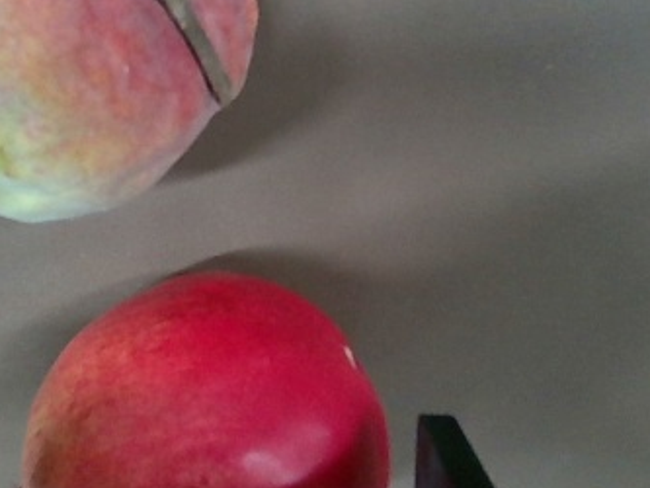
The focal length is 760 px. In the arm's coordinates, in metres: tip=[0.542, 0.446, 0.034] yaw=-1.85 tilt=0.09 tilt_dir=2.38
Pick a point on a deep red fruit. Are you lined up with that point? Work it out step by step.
Deep red fruit: pixel (203, 481)
Spot straight below the gripper: (201, 432)
Gap right in the picture ≈ 0.003 m
Gap up in the picture ≈ 0.007 m (as if seen from straight overhead; perspective puts the point's pixel below the landing spot)
Picture right, in the arm's axes = (cos(yaw), sin(yaw)) = (cos(-1.85), sin(-1.85)) = (-0.276, -0.961)
Picture up, in the arm's axes = (-sin(yaw), cos(yaw)) = (0.961, -0.276)
Move = gap right × picture right + gap up × picture up = 0.003 × (-0.276, -0.961) + 0.007 × (0.961, -0.276) = (0.006, -0.005) m
Target = tip + move = (0.542, 0.446) + (0.006, -0.005) = (0.548, 0.441) m
Length of the move = √(0.006² + (-0.005)²) = 0.008 m
Lined up (within 0.02 m)? 0.008 < 0.02, so yes
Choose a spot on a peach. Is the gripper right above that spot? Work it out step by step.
Peach: pixel (4, 57)
Spot straight below the gripper: (201, 432)
Gap right in the picture ≈ -0.023 m
Gap up in the picture ≈ 0.083 m
Picture right, in the arm's axes = (cos(yaw), sin(yaw)) = (cos(-1.85), sin(-1.85)) = (-0.276, -0.961)
Picture up, in the arm's axes = (-sin(yaw), cos(yaw)) = (0.961, -0.276)
Move = gap right × picture right + gap up × picture up = -0.023 × (-0.276, -0.961) + 0.083 × (0.961, -0.276) = (0.086, -0.001) m
Target = tip + move = (0.542, 0.446) + (0.086, -0.001) = (0.628, 0.445) m
Length of the move = √(0.086² + (-0.001)²) = 0.086 m
Lined up (within 0.02 m)? 0.086 ≥ 0.02, so no
